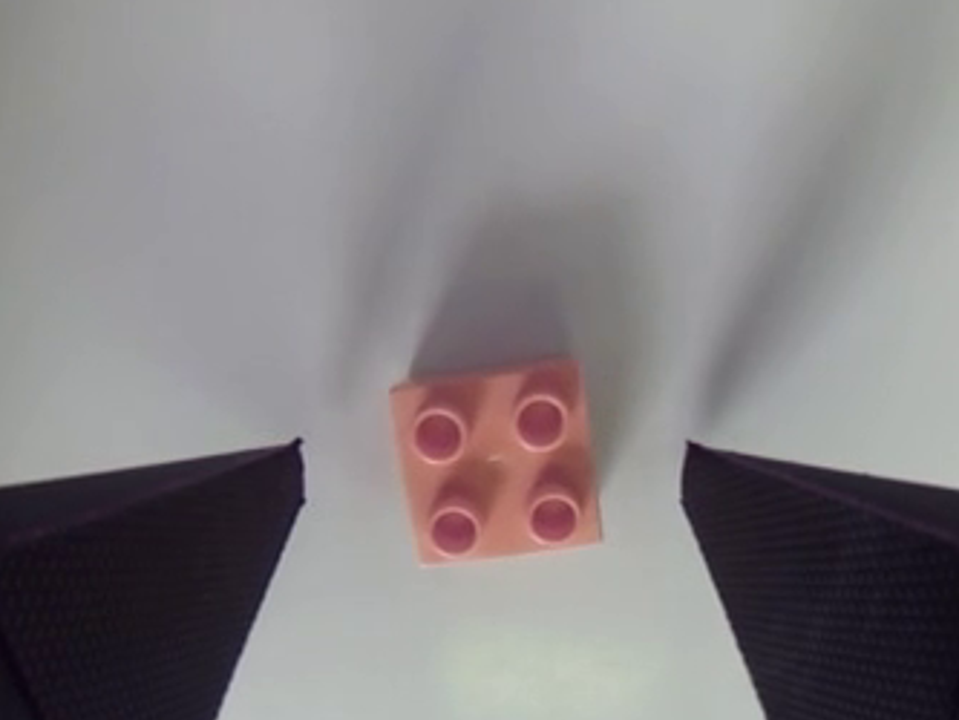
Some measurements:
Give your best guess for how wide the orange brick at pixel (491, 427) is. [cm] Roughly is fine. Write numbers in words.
Three centimetres
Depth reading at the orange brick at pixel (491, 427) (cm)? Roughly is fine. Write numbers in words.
Ten centimetres
